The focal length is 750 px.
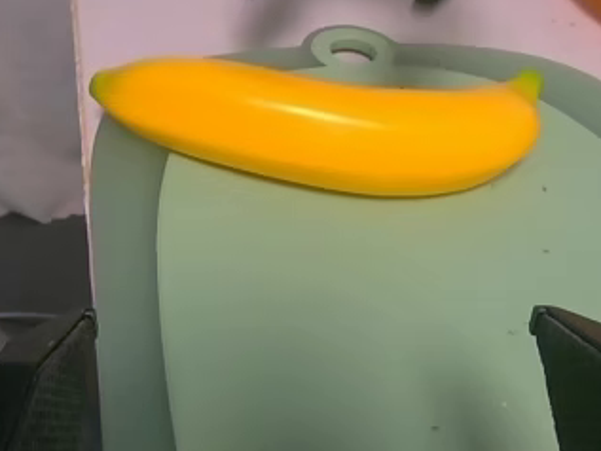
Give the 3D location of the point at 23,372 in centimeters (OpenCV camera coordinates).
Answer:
(-3.7, 2.0, 9.7)

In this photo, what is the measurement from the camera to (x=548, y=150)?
0.277 m

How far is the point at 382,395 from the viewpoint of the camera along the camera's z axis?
0.189 meters

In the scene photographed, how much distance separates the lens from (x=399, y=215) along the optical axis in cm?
24.3

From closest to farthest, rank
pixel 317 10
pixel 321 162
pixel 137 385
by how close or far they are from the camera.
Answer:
pixel 137 385 < pixel 321 162 < pixel 317 10

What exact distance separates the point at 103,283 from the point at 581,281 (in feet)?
0.462

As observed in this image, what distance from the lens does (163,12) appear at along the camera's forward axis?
1.078 feet

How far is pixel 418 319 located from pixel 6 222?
1079 millimetres

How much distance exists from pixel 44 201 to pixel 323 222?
1011 mm

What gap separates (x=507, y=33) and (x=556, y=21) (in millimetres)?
30

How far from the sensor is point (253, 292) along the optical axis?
21.2 cm

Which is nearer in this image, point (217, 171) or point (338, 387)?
point (338, 387)

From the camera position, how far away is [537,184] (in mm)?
261

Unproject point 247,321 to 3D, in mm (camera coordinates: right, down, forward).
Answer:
(-15, 26, 203)

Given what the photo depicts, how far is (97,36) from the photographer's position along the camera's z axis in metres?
0.308

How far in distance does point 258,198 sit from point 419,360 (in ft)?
0.253

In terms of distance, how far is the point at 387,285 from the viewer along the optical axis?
0.718ft

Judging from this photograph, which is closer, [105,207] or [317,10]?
[105,207]

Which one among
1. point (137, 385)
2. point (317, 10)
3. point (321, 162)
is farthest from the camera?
point (317, 10)

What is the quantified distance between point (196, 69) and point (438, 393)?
129 millimetres

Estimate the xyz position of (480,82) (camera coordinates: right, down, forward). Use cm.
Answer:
(7.2, -5.7, 30.9)

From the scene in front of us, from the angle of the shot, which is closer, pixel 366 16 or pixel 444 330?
pixel 444 330

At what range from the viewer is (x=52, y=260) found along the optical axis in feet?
3.683
